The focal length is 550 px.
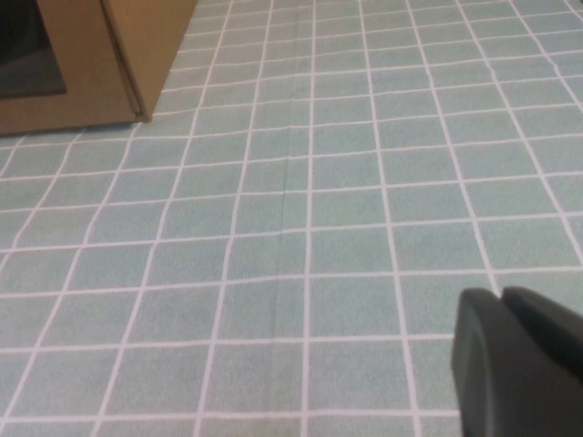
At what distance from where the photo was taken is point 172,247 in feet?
1.083

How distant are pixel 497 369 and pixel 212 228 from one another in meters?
0.273

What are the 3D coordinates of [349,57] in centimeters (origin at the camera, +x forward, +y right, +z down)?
(48.7, 5.7, -14.7)

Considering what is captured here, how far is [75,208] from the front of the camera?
37.0cm

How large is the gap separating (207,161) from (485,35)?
277 mm

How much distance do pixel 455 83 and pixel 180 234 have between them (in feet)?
0.814

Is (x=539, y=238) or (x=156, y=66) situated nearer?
(x=539, y=238)

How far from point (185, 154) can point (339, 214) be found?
13.4 cm

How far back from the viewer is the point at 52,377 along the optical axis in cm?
27.0

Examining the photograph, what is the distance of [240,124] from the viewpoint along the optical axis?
42.6cm

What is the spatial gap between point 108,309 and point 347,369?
134mm

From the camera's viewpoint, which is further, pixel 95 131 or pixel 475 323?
pixel 95 131

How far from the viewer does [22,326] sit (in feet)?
0.976

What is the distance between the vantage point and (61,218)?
36.4 centimetres

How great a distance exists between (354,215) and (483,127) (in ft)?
0.410

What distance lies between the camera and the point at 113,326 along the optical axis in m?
0.290

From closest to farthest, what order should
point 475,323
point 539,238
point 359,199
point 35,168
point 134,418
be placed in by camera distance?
1. point 475,323
2. point 134,418
3. point 539,238
4. point 359,199
5. point 35,168

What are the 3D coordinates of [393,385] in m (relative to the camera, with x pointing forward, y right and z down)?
(0.245, 0.049, 0.072)

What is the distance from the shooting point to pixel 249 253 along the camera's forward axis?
31.9cm

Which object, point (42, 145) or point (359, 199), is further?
point (42, 145)

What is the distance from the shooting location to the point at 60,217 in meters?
0.365

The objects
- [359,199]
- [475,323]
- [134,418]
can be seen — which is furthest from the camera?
[359,199]

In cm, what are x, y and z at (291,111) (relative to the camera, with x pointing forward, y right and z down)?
(43.1, 0.5, -8.9)
